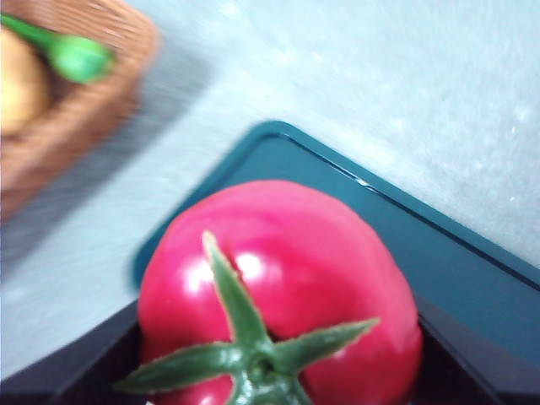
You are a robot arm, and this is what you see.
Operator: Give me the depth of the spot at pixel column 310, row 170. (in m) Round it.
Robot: 0.28 m.
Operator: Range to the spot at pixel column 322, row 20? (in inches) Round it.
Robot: 14 in.
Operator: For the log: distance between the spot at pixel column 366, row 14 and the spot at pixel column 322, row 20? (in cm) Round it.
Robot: 4 cm.
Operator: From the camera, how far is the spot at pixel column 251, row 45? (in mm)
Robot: 338 mm.
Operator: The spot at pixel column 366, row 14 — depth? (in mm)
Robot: 350 mm.
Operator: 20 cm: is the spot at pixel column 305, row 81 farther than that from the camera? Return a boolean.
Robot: True
